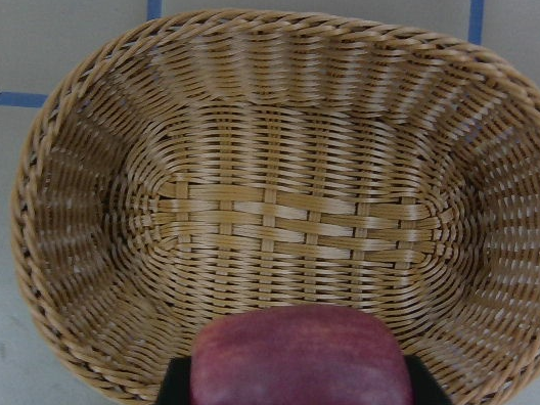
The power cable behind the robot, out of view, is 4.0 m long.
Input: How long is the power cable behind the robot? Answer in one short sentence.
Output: The power cable is 4.0 m long.
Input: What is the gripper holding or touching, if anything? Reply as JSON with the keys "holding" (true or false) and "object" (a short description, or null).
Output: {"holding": true, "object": "rounded dark red object that looks like a fruit"}
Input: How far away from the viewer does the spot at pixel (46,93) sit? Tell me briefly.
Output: 13.2 inches from the camera.
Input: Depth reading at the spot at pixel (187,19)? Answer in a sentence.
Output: The depth is 11.1 inches.
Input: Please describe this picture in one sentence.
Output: A rounded, dark red object that looks like a fruit is held by dark gripper fingers above a woven tan basket, which sits on a pale surface marked with blue lines.
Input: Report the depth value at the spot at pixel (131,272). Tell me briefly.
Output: About 12.9 inches from the camera.
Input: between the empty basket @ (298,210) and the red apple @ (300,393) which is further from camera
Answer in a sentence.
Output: The more distant is the empty basket.
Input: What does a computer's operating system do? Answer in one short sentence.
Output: It manages the computer's hardware and lets other programs run.
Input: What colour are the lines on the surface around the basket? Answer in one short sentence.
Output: The lines are blue.
